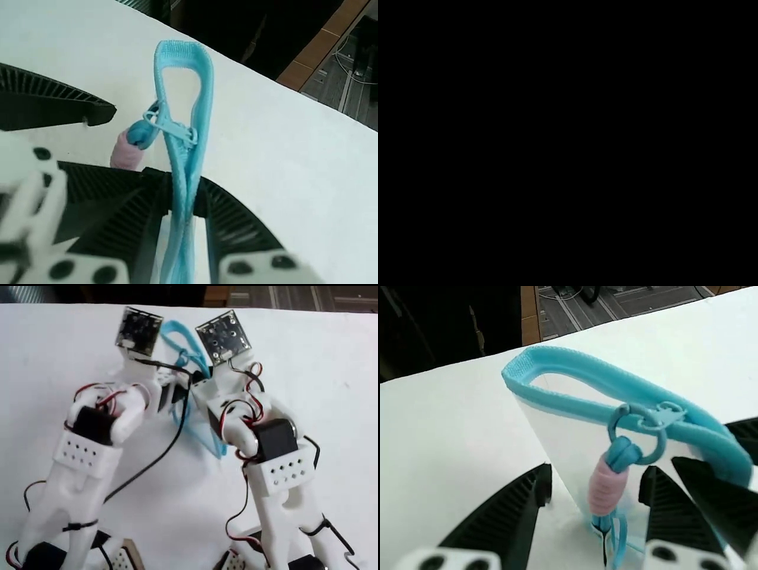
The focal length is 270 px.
- camera depth of pixel (100, 262) (centimeters): 7.8
- distance between pixel (58, 259) and pixel (44, 139) (centimeters): 31.9
- depth diff pixel (346, 70) - pixel (49, 135) (centimeters): 130.0
- sensor-to-pixel (44, 139) distance (centimeters): 35.6
- farther from viewpoint pixel (112, 74) vs pixel (248, 198): pixel (112, 74)
